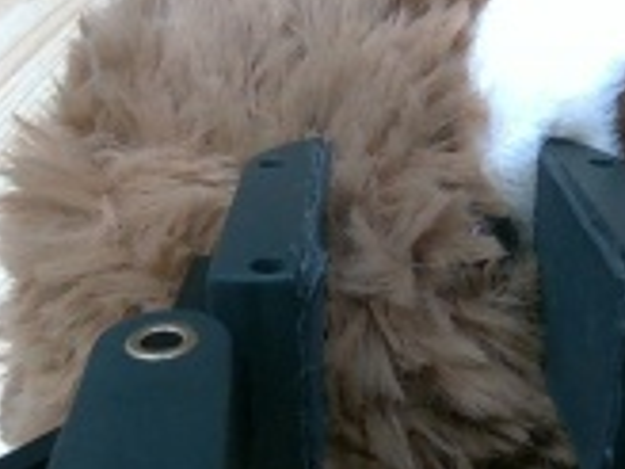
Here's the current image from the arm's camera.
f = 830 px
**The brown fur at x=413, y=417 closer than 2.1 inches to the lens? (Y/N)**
N

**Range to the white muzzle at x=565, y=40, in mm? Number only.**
112

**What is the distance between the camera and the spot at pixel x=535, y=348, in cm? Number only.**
10.2

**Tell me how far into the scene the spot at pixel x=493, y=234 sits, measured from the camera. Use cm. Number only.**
10.6

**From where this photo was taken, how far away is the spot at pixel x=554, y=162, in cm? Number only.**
10.2

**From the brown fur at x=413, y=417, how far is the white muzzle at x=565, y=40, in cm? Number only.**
5.5

